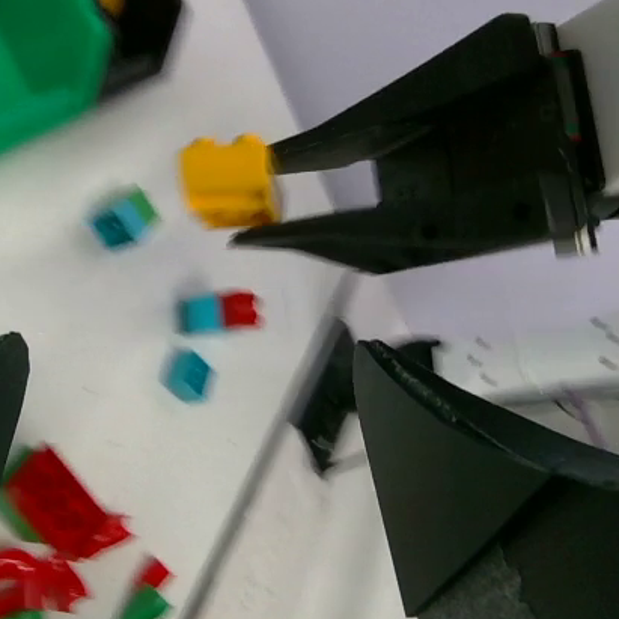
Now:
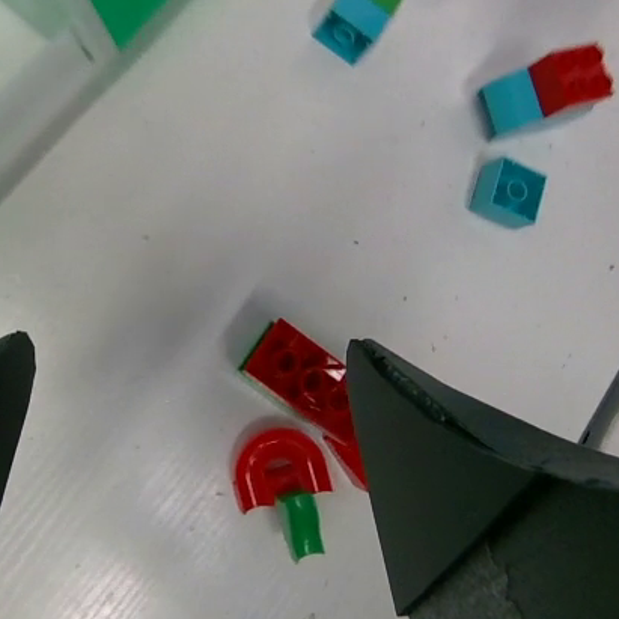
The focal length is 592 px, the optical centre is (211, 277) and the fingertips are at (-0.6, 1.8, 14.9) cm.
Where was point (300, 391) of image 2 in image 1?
[49, 510]
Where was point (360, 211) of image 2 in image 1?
[95, 366]
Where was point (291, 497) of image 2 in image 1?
[17, 615]
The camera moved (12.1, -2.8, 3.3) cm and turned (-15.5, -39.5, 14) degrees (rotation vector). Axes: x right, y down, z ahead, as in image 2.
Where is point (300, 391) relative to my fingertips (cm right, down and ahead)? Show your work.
Same point in image 1: (49, 510)
Lens distortion: small
With the camera's turn undone = (49, 510) rotated by (15.5, 39.5, -14) degrees = (517, 326)
Disparity in x = 517 - 300 = 217 px
Pixels from centre = 517 - 211 = 306 px
Depth = (focal length × move right - pixels from centre × move ahead) / disparity = (592 × 12.1 - 306 × 3.3) / 217 = (7163.2 - 1009.8) / 217 = 6153.4 / 217 = 28.4 cm
Right of the camera = (x - centre x) × depth / focal length = (300 - 211) × 28.4 / 592 = 4.3 cm
Down from the camera = (y - centre y) × depth / focal length = (391 - 277) × 28.4 / 592 = 5.5 cm
From the fingertips = (right, down, depth) - fingertips = (4.3, 5.5, 28.4) - (-0.6, 1.8, 14.9) = (4.9, 3.7, 13.5) cm
Is that point where the fingertips would close? no
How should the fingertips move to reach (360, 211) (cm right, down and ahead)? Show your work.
Same point in image 1: (95, 366)
Lens distortion: small
With the camera's turn undone = (95, 366) rotated by (15.5, 39.5, -14) degrees = (537, 173)
Disparity in x = 537 - 360 = 177 px
Pixels from centre = 537 - 211 = 326 px
Depth = (focal length × move right - pixels from centre × move ahead) / disparity = (592 × 12.1 - 326 × 3.3) / 177 = (7163.2 - 1075.8) / 177 = 6087.4 / 177 = 34.4 cm
Right of the camera = (x - centre x) × depth / focal length = (360 - 211) × 34.4 / 592 = 8.7 cm
Down from the camera = (y - centre y) × depth / focal length = (211 - 277) × 34.4 / 592 = -3.8 cm
From the fingertips = (right, down, depth) - fingertips = (8.7, -3.8, 34.4) - (-0.6, 1.8, 14.9) = (9.3, -5.6, 19.5) cm
Is that point where the fingertips would close? no
